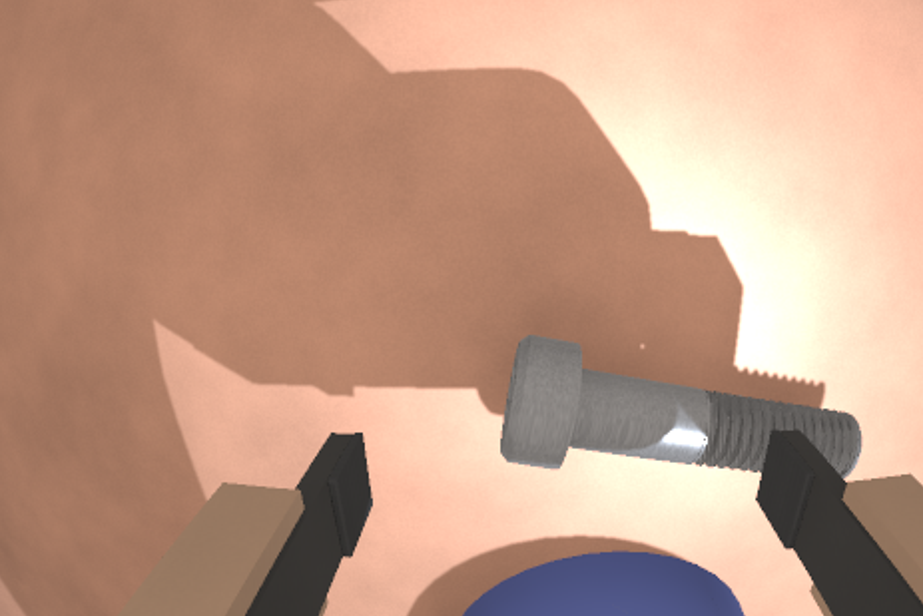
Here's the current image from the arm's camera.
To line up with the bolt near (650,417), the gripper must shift right.
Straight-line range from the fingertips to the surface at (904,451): 5 in.
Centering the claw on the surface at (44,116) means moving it 6 in to the left and 4 in up.
